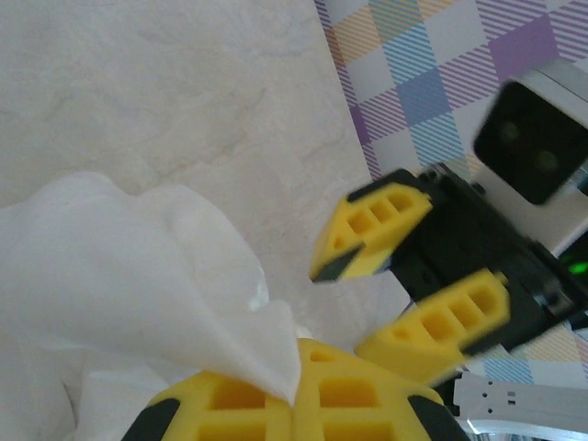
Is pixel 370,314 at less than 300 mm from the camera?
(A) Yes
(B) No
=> (B) No
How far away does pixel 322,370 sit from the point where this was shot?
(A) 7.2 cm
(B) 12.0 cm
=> (A) 7.2 cm
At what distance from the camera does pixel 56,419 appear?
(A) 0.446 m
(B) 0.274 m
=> (B) 0.274 m
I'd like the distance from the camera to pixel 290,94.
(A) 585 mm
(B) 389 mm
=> (A) 585 mm
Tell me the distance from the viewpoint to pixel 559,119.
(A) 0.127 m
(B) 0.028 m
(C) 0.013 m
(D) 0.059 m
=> (A) 0.127 m
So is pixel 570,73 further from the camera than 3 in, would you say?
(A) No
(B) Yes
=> (B) Yes
